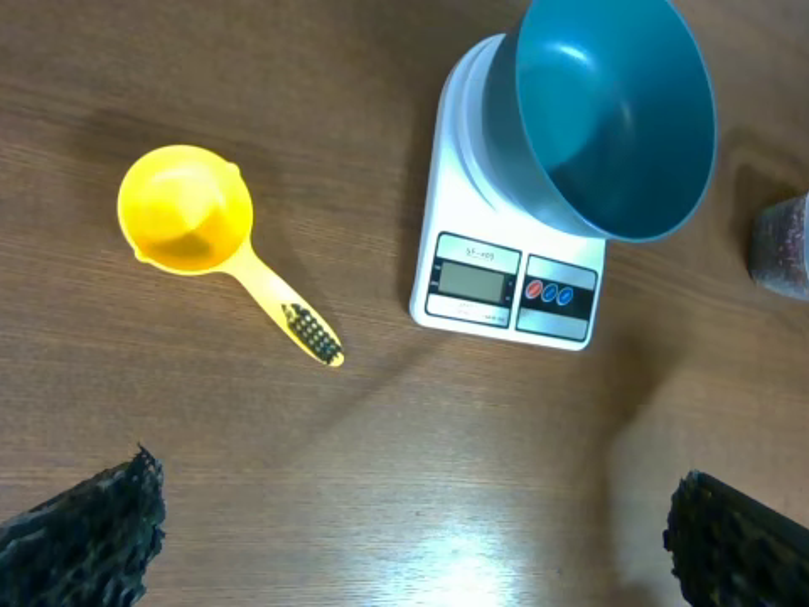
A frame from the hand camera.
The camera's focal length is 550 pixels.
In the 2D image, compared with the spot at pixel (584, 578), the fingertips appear higher.
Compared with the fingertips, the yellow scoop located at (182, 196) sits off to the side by 13.1 cm left.
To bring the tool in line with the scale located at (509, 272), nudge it right.
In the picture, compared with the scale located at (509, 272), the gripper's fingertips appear lower.
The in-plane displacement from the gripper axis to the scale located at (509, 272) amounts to 5.9 cm right and 7.7 cm down.
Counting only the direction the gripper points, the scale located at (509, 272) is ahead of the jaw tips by 28.4 cm.
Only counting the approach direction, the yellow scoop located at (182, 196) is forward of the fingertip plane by 22.0 cm.
